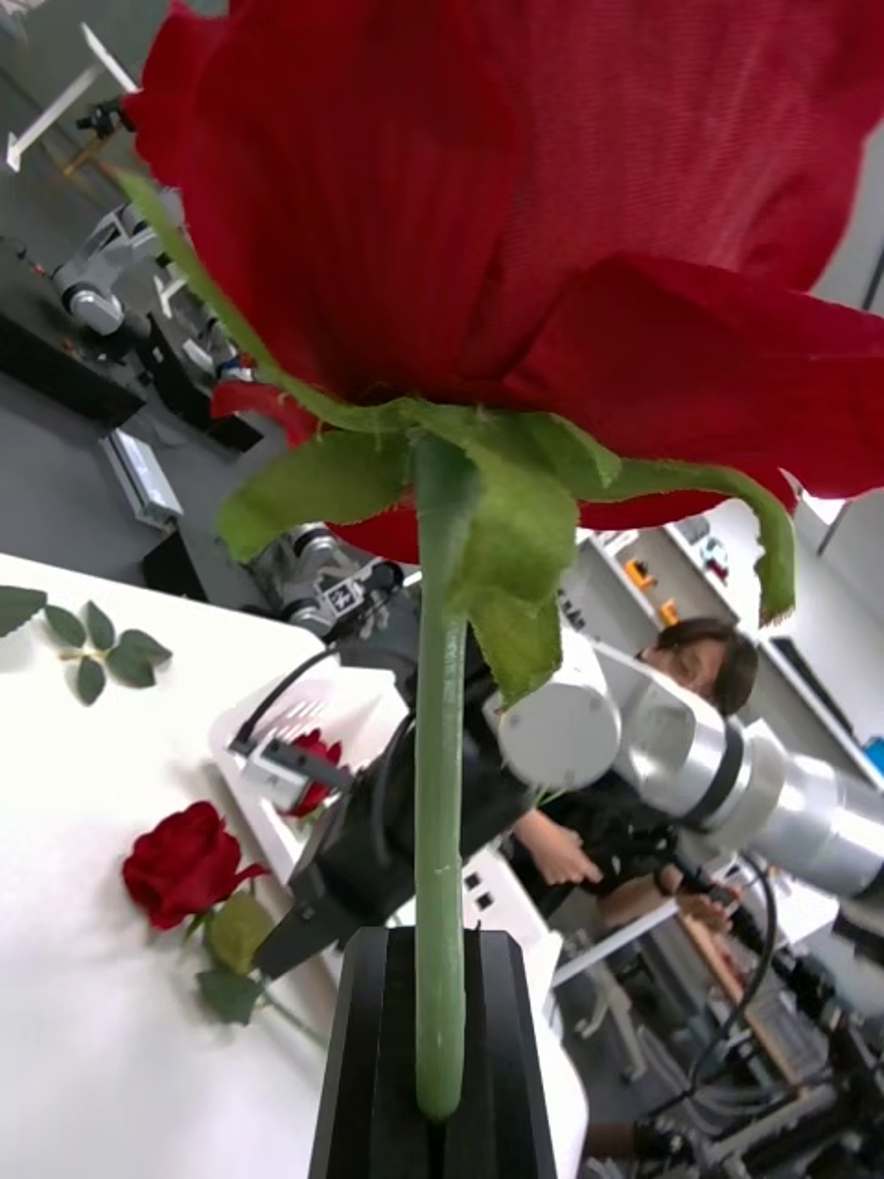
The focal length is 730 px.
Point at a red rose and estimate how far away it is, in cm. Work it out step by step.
Position in the image: (188, 861)
Opposite edges: (160, 823), (212, 906)
Size in pixels = sqrt((212 - 160)^2 + (906 - 823)^2) = 98 px
True size ≈ 6.8 cm
Depth = focal length * true size / size in pixels = 730 * 6.8 / 98 = 50.7 cm
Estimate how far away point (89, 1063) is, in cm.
38.8
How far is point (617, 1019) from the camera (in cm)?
329.0
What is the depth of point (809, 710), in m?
4.72
